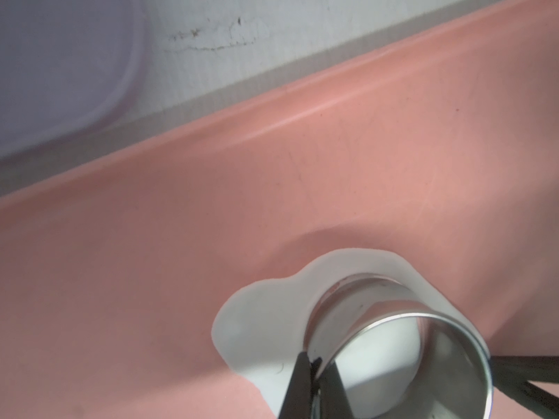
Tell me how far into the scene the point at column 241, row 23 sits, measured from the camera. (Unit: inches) 4.0 in.
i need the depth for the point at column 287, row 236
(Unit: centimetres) 10.7 cm.
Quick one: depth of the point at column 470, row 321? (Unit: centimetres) 12.0 cm.
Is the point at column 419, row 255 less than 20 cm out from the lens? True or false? True.
